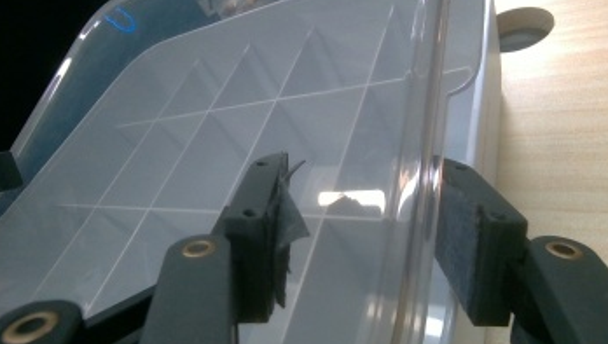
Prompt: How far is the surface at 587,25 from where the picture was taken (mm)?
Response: 212

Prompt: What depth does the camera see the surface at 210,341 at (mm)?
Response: 51

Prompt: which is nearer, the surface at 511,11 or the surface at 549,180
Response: surface at 549,180

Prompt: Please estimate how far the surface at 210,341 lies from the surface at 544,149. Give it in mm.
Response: 195

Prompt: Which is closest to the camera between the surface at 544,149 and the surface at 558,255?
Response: surface at 558,255

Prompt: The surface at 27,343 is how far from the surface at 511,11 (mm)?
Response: 299

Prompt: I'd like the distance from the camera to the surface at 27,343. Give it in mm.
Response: 52

